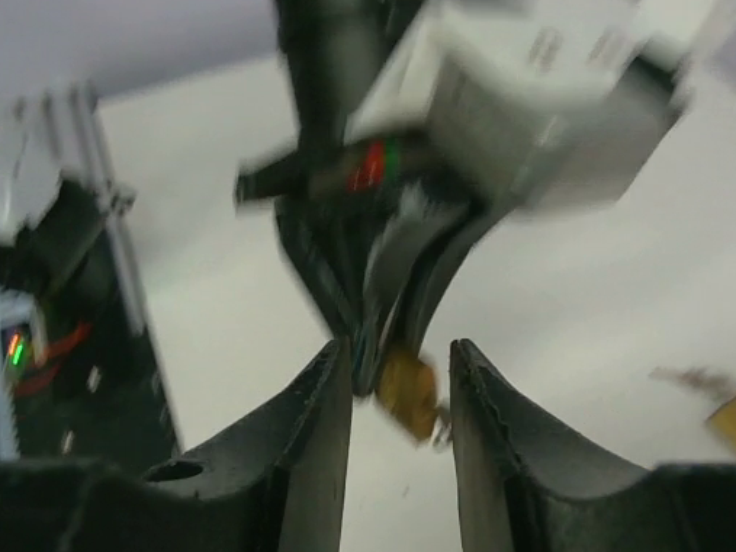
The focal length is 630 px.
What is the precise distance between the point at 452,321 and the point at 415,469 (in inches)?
5.39

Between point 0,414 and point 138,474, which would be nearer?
point 138,474

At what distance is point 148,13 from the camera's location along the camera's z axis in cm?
72.7

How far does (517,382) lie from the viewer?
518mm

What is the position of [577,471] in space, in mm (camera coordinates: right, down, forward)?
(24, 23, 71)

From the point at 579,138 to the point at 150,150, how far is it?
25.46 inches

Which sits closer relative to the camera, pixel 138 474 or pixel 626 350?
pixel 138 474

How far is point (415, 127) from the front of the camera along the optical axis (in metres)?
0.162

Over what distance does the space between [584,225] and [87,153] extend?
53.0 cm

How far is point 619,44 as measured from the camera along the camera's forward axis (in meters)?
0.142

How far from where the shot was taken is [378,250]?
192 mm

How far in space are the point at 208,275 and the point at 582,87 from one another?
1.678 feet

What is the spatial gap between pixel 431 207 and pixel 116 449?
16.55 inches

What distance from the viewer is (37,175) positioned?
0.453 metres

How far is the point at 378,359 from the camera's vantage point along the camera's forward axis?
0.244 metres

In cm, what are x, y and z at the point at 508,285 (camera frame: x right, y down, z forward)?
(13.1, 0.9, 57.4)

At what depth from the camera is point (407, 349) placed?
245mm

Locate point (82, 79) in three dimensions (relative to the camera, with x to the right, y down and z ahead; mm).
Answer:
(-335, -232, 759)

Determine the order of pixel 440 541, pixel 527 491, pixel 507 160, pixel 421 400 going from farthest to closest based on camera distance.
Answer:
pixel 440 541, pixel 421 400, pixel 507 160, pixel 527 491

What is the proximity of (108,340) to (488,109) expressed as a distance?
1.649 feet

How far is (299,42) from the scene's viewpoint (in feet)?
0.672

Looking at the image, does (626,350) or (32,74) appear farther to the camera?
(32,74)

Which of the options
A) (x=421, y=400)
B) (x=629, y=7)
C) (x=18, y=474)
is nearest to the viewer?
(x=18, y=474)
